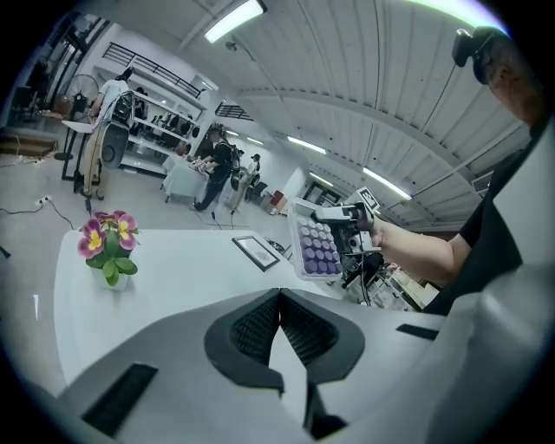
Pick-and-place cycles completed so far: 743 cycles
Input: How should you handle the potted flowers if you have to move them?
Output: Grip them gently by the pot and keep them upright so the petals and leaves aren't crushed.
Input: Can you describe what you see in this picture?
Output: A gripper's dark jaws point over a white table with a small potted plant and a frame on it, while a person on the right holds a device by a tray of purple and white round items and others stand around a large workshop-like room.
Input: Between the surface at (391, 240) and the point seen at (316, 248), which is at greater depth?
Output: The surface at (391, 240).
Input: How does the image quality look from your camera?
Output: Wide-angle, distorted and slightly soft, with dark corners
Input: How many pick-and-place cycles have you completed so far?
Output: I have completed 743 pick-and-place cycles so far.
